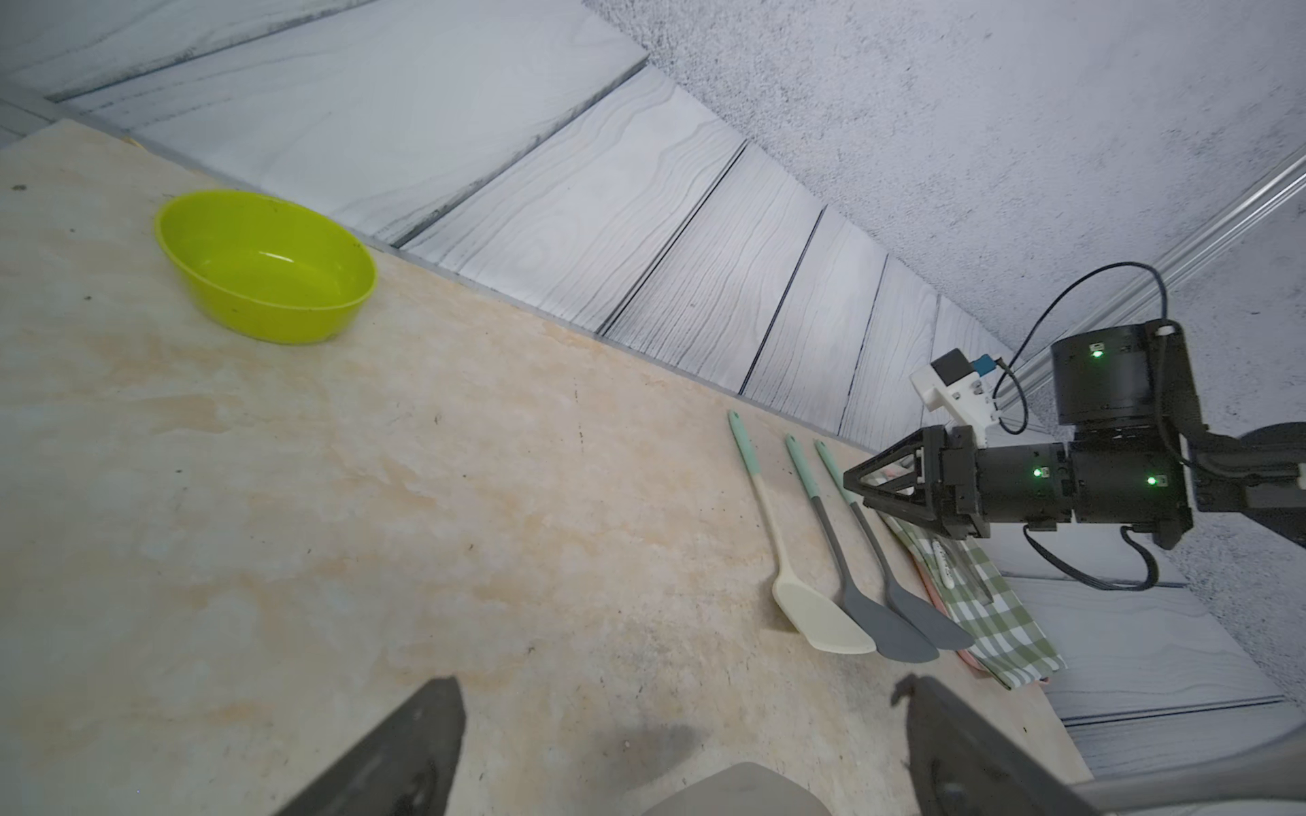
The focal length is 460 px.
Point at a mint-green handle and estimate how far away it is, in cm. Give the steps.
Pixel: (737, 423)
Edges: (731, 411), (756, 474)
Span in pixels = √((756 − 731)² + (474 − 411)²) = 68 px
Real span ≈ 9.1 cm
Depth = focal length × real span / span in pixels = 460 × 9.1 / 68 = 61.6 cm
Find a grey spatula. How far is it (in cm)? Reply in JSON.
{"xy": [900, 641], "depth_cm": 46.1}
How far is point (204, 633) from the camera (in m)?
0.213
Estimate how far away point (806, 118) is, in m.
0.467
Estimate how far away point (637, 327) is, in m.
0.558
